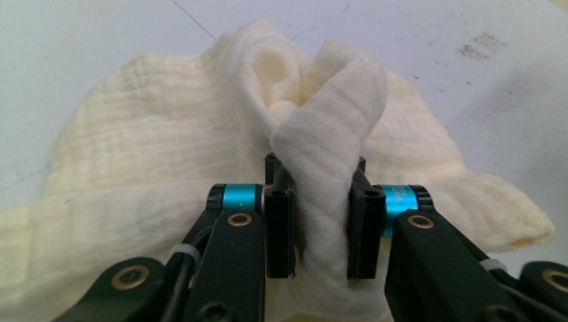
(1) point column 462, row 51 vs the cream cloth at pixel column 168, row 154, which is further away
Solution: Point column 462, row 51.
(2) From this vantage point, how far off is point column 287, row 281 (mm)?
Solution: 86 mm.
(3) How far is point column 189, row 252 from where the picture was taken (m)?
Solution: 0.06 m.
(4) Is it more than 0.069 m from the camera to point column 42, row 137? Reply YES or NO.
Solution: YES.
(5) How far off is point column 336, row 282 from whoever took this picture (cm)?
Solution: 8 cm.
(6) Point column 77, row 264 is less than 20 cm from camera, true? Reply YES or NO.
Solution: YES.
